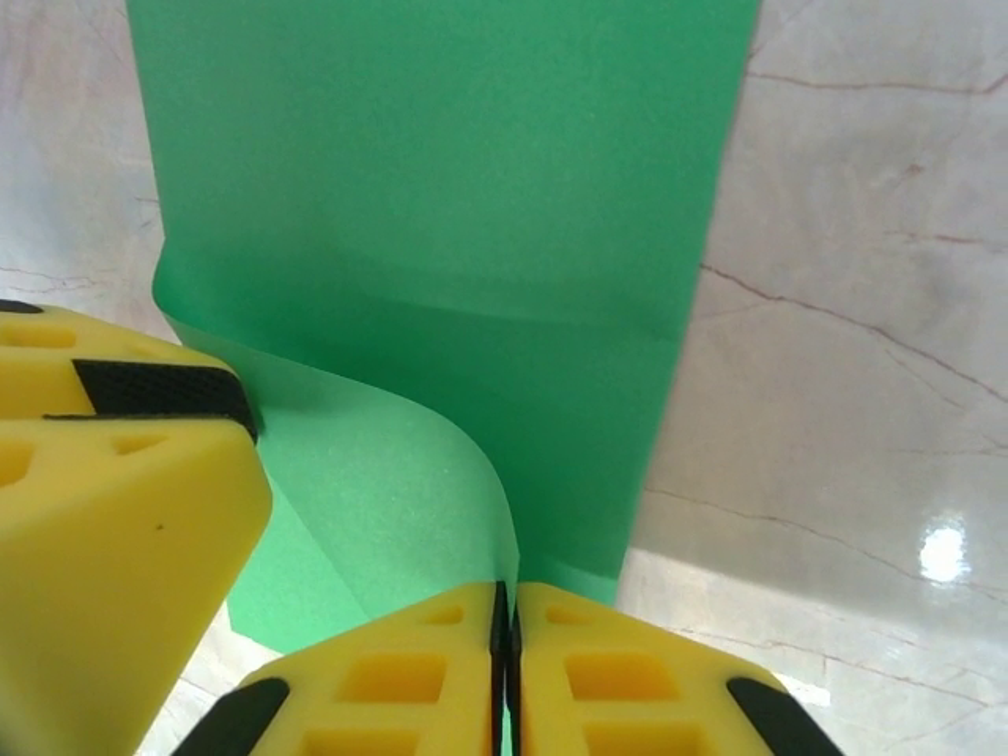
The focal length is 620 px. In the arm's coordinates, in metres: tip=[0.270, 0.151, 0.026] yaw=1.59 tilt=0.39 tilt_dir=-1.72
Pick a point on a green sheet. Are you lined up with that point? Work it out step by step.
Green sheet: at (438, 203)
Spot straight below the gripper: (542, 547)
Offset right in the picture ≈ -0.017 m
Offset up in the picture ≈ 0.057 m
Picture right, in the arm's axes = (cos(yaw), sin(yaw)) = (cos(1.59), sin(1.59)) = (-0.019, 1.000)
Picture up, in the arm's axes = (-sin(yaw), cos(yaw)) = (-1.000, -0.019)
Move = offset right × picture right + offset up × picture up = -0.017 × (-0.019, 1.000) + 0.057 × (-1.000, -0.019) = (-0.057, -0.018) m
Goal = tip + move = (0.270, 0.151) + (-0.057, -0.018) = (0.213, 0.133) m
Length of the move = √((-0.057)² + (-0.018)²) = 0.060 m
Lined up (within 0.02 m)? 0.060 ≥ 0.02, so no
